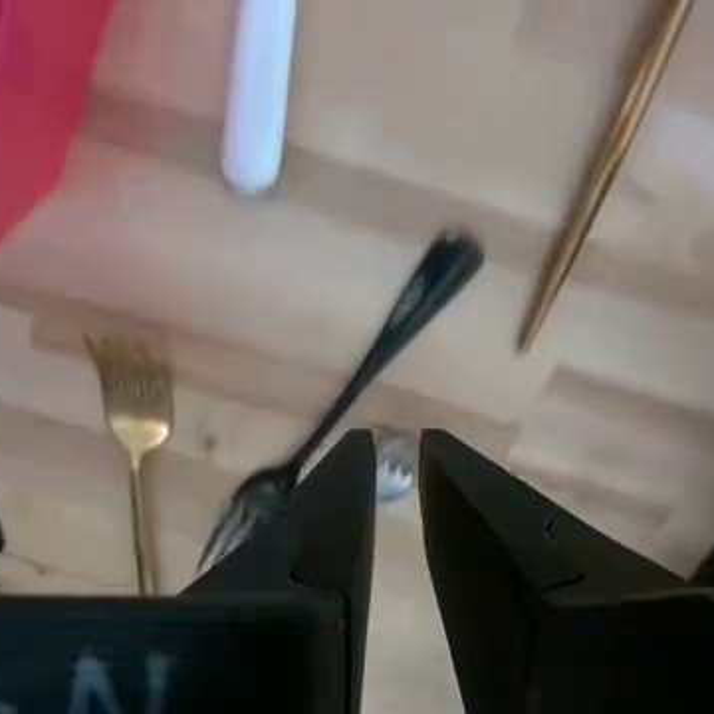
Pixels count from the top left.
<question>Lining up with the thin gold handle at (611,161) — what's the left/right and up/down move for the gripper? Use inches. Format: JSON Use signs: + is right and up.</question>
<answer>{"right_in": 2.7, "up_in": 1.6}</answer>
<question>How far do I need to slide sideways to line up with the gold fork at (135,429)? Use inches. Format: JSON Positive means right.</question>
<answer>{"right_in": -3.8}</answer>
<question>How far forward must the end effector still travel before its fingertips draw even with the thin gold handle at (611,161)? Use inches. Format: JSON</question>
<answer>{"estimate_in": 4.2}</answer>
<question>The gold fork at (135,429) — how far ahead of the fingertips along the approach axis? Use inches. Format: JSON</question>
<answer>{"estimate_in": 5.4}</answer>
